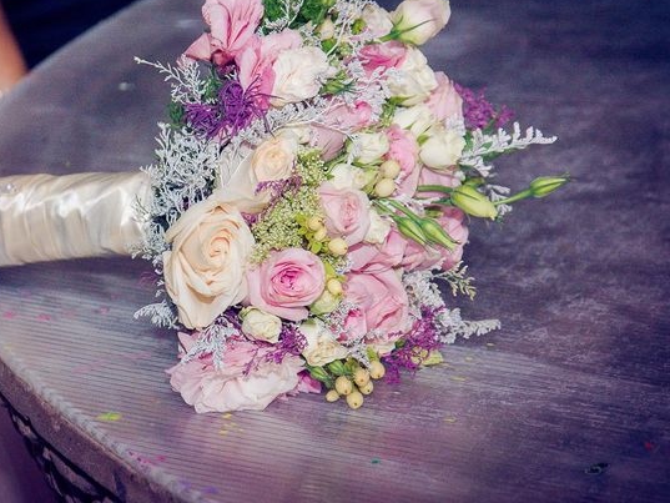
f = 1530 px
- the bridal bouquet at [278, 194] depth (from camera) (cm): 80.8
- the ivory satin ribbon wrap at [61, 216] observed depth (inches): 37.6
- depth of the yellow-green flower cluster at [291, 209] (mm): 816
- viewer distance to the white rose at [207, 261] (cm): 78.8
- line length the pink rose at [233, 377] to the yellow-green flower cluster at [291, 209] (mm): 95
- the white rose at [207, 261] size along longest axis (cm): 7.3
